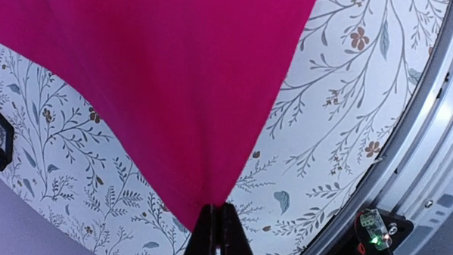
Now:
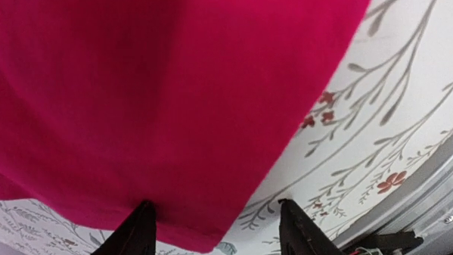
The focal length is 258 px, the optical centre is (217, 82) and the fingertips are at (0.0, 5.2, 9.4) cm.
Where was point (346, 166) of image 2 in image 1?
[346, 130]
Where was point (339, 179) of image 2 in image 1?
[344, 138]
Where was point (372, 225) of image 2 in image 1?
[370, 193]
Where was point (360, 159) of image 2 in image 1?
[352, 126]
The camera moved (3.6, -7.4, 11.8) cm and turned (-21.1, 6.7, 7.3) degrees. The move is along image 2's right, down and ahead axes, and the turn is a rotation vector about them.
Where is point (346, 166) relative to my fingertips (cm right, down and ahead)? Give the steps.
Match in image 1: (346, 130)
Lens distortion: noticeable, but triangulation still works here
Without the rotation = (346, 130) rotated by (21.1, -6.7, -7.3) degrees = (310, 20)
Disparity in y = 20 - 166 = -146 px
Pixels from centre = 20 - 82 = -62 px
Depth = (focal length × move down - pixels from centre × move ahead) / disparity = (258 × (-7.4) - (-62) × 11.8) / (-146) = (-1909.2 - (-731.6)) / (-146) = -1177.6 / (-146) = 8.1 cm
Right of the camera ≈ 4.6 cm
Down from the camera ≈ 3.0 cm
From the fingertips = (right, down, depth) - fingertips = (4.6, 3.0, 8.1) - (0.0, 5.2, 9.4) = (4.6, -2.2, -1.3) cm
If I closed now, would that point be between the fingertips? no
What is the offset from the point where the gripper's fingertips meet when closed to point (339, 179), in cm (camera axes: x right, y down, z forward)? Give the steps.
Match in image 1: (344, 138)
Lens distortion: noticeable, but triangulation still works here
Without the rotation = (344, 138) rotated by (21.1, -6.7, -7.3) degrees = (308, 28)
Disparity in y = 28 - 179 = -151 px
Pixels from centre = 28 - 82 = -54 px
Depth = (focal length × move down - pixels from centre × move ahead) / disparity = (258 × (-7.4) - (-54) × 11.8) / (-151) = (-1909.2 - (-637.2)) / (-151) = -1272 / (-151) = 8.4 cm
Right of the camera ≈ 4.5 cm
Down from the camera ≈ 3.6 cm
From the fingertips = (right, down, depth) - fingertips = (4.5, 3.6, 8.4) - (0.0, 5.2, 9.4) = (4.5, -1.6, -1.0) cm
If I closed now, would that point be between the fingertips? no
